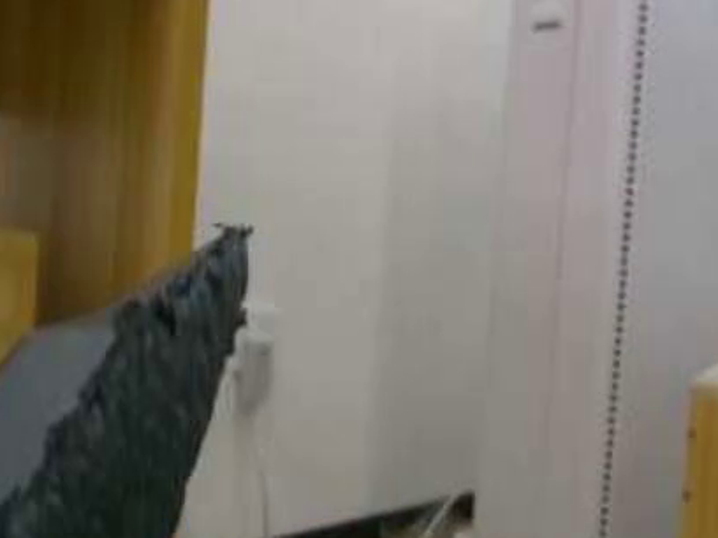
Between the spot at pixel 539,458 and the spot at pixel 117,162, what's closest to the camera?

spot at pixel 117,162

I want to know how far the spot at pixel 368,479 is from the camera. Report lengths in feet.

5.9

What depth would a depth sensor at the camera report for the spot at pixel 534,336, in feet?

4.4

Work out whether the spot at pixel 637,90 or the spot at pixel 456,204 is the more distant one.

spot at pixel 456,204

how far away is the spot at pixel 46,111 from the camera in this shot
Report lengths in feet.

2.8

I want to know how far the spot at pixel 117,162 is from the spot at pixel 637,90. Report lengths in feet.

2.5

